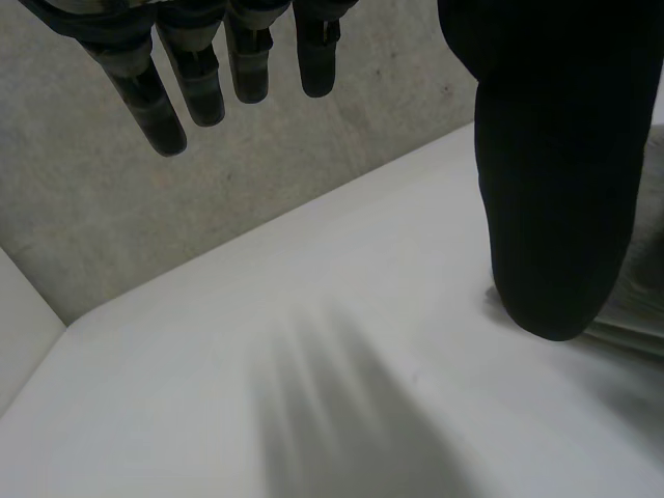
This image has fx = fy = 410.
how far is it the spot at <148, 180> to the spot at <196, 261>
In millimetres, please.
I get 154 millimeters.
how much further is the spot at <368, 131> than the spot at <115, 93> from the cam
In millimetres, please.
It's 117 millimeters deeper.
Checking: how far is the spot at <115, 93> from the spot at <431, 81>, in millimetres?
Just about 524 millimeters.
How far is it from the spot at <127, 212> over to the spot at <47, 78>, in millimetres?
approx 217 millimeters
